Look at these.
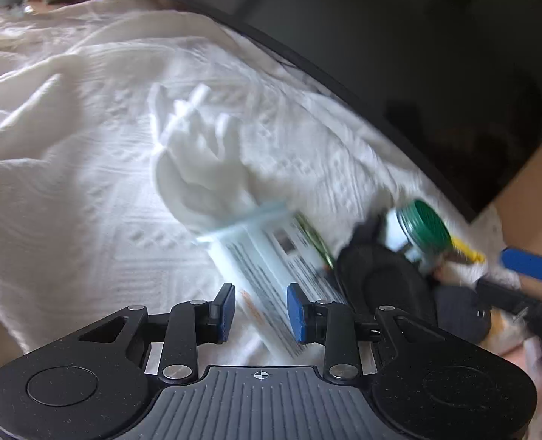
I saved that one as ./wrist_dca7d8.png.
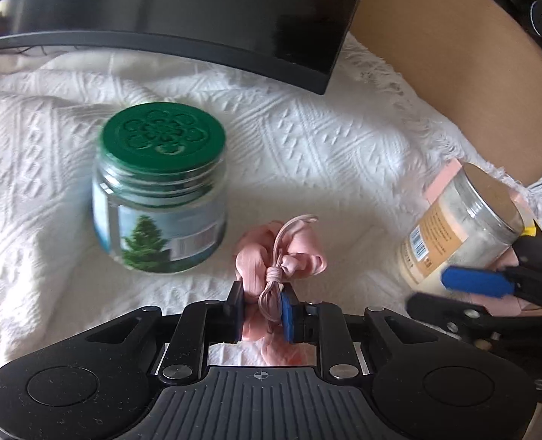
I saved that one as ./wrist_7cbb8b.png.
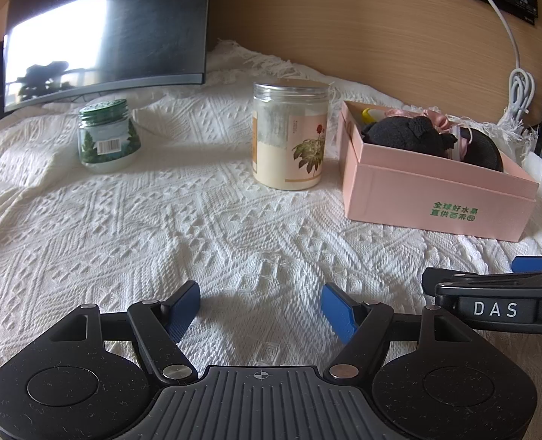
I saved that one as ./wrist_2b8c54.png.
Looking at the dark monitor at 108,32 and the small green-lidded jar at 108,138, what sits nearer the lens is the small green-lidded jar.
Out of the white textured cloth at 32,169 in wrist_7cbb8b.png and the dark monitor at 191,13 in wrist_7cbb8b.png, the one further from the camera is the dark monitor.
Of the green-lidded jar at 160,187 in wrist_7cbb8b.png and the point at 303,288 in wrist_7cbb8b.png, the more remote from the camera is the point at 303,288 in wrist_7cbb8b.png.
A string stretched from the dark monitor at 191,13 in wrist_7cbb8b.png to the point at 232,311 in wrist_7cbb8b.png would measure 8.7 in.
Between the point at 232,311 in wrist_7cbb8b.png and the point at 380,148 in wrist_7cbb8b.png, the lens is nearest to the point at 232,311 in wrist_7cbb8b.png.
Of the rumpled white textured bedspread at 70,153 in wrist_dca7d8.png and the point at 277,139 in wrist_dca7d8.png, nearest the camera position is the rumpled white textured bedspread at 70,153 in wrist_dca7d8.png.
